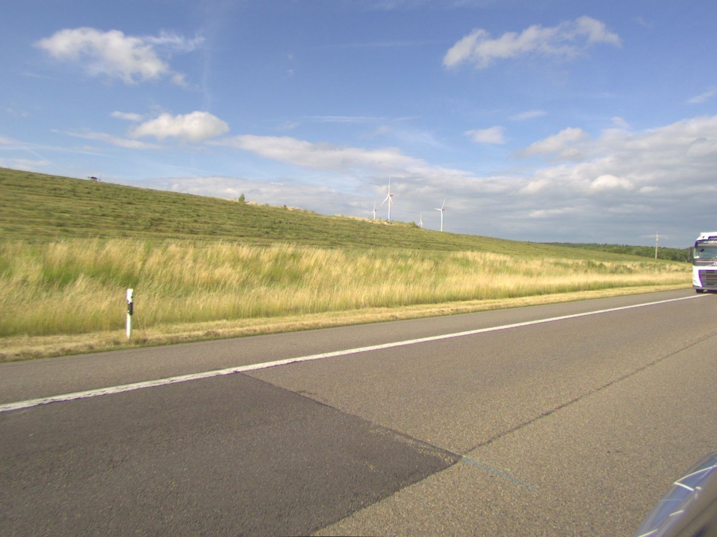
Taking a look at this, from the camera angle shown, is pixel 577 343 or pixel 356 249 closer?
pixel 577 343

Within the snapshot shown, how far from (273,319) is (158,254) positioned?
11.0 m

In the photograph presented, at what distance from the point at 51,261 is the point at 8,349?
1356cm

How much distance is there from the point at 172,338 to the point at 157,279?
1129 centimetres

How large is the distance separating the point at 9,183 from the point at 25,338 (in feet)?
156

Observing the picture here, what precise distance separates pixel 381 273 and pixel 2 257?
20618 millimetres

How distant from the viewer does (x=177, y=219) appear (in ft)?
136

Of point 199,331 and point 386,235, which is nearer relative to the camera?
point 199,331

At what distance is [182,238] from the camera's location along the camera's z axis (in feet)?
108

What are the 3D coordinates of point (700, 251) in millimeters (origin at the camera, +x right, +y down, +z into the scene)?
(22066, -1083, 30220)

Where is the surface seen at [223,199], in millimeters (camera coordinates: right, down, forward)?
(-24014, -11797, 77498)

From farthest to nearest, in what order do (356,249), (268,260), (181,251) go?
(356,249) → (268,260) → (181,251)

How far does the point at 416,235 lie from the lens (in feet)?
256

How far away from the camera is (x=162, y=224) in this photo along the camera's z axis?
37276 mm

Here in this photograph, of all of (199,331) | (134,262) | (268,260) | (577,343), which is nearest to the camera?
(577,343)

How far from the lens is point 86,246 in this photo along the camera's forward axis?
2143cm

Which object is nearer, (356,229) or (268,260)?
(268,260)

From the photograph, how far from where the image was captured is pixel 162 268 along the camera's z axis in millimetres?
19693

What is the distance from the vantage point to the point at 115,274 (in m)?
18.1

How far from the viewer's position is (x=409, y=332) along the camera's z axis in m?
10.4

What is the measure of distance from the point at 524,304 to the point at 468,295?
131 inches

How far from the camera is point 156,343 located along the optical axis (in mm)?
8387

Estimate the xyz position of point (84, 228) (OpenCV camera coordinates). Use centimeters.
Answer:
(-1912, -269, 2992)
